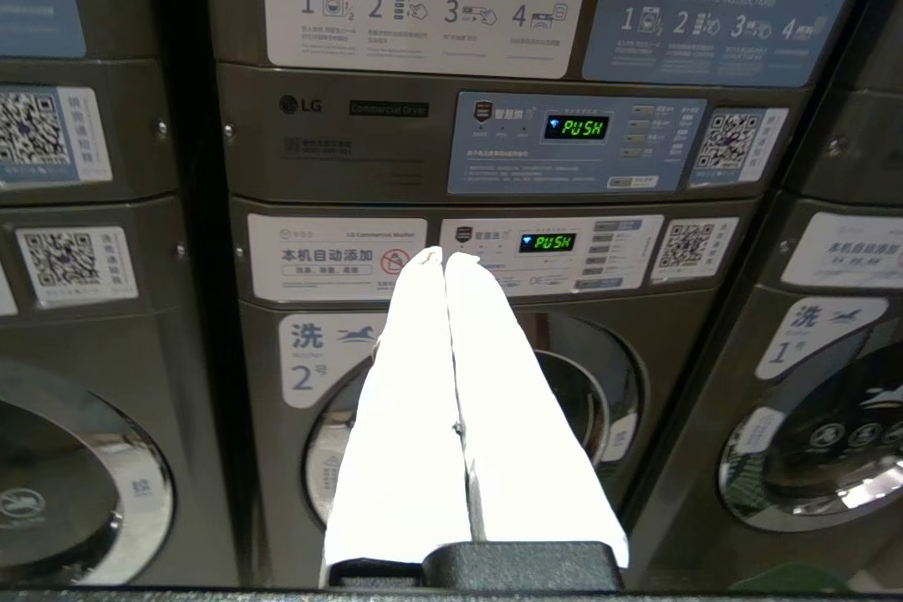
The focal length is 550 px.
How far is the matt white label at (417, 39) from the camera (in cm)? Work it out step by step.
Physical size ~ 28.5 cm
Opposite edges: (267, 39), (573, 39)
Size in the image = 573 - 267 = 306 px
Distance from the camera = focal length * physical size / size in the image = 550 * 28.5 / 306 = 51.2 cm
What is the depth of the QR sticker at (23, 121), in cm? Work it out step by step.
Physical size ~ 6.5 cm
Opposite edges: (23, 92), (23, 164)
Size in the image = 164 - 92 = 72 px
Distance from the camera = focal length * physical size / size in the image = 550 * 6.5 / 72 = 49.7 cm
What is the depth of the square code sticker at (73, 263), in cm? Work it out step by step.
Physical size ~ 10.2 cm
Opposite edges: (27, 268), (130, 259)
Size in the image = sqrt((130 - 27)**2 + (268 - 259)**2) = 103 px
Distance from the camera = focal length * physical size / size in the image = 550 * 10.2 / 103 = 54.5 cm
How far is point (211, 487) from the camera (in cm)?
83.7
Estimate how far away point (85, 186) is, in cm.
52.9
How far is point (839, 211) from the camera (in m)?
0.688
